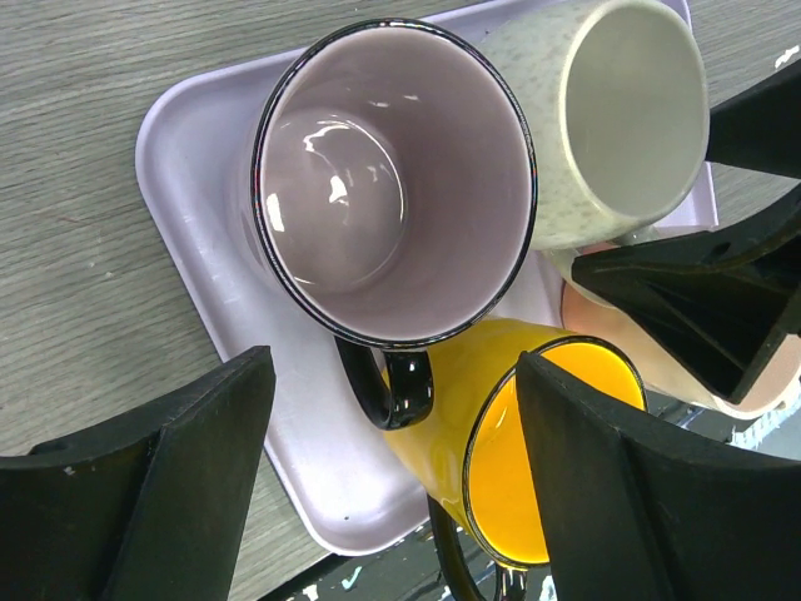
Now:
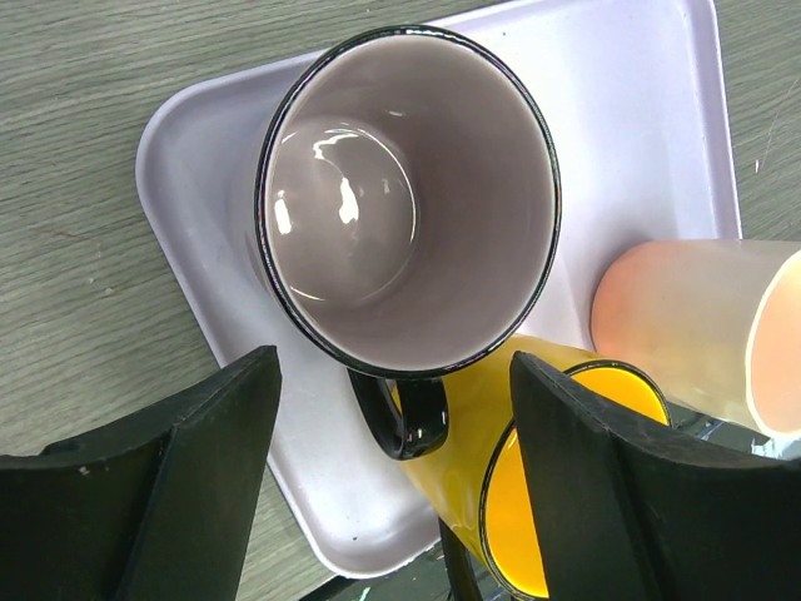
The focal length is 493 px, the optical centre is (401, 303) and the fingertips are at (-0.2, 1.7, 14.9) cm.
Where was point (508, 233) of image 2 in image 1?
[488, 213]
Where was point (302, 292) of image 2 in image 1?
[297, 277]
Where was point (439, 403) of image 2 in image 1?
[425, 375]
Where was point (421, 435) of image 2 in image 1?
[407, 405]
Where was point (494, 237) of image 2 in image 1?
[476, 218]
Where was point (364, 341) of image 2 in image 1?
[355, 316]
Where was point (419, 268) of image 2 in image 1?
[408, 252]
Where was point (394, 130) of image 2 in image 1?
[381, 121]
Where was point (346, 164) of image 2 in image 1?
[335, 155]
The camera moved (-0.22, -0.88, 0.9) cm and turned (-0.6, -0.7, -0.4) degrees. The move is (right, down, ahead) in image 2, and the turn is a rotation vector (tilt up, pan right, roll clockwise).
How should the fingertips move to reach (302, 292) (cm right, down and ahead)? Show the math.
Match in image 1: (297, 277)
Lens distortion: small
With the camera's turn undone = (297, 277) rotated by (0.6, 0.7, 0.4) degrees = (303, 271)
Shift in y = 271 - 292 = -21 px
Pixels from centre = 271 - 303 = -32 px
Depth = (focal length · move down - pixels from centre · move ahead) / shift = (493 · (-0.88) - (-32) · 0.9) / (-21) = (-433.84 - (-28.8)) / (-21) = -405.04 / (-21) = 19.3 cm
Right of the camera = (x - centre x) · depth / focal length = (302 - 401) · 19.3 / 493 = -3.9 cm
Down from the camera = (y - centre y) · depth / focal length = (292 - 303) · 19.3 / 493 = -0.4 cm
Offset = (right, down, depth) - fingertips = (-3.9, -0.4, 19.3) - (-0.2, 1.7, 14.9) = (-3.7, -2.1, 4.4) cm
Would the fingertips close on that exact spot? no
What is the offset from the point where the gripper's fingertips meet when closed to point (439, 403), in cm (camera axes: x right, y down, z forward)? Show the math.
Match in image 1: (425, 375)
Lens distortion: small
With the camera's turn undone = (425, 375) rotated by (0.6, 0.7, 0.4) degrees = (431, 370)
Shift in y = 370 - 403 = -33 px
Pixels from centre = 370 - 303 = 67 px
Depth = (focal length · move down - pixels from centre · move ahead) / shift = (493 · (-0.88) - 67 · 0.9) / (-33) = (-433.84 - 60.3) / (-33) = -494.14 / (-33) = 15.0 cm
Right of the camera = (x - centre x) · depth / focal length = (439 - 401) · 15.0 / 493 = 1.2 cm
Down from the camera = (y - centre y) · depth / focal length = (403 - 303) · 15.0 / 493 = 3.0 cm
Offset = (right, down, depth) - fingertips = (1.2, 3.0, 15.0) - (-0.2, 1.7, 14.9) = (1.4, 1.3, 0.1) cm
Would the fingertips close on that exact spot? yes
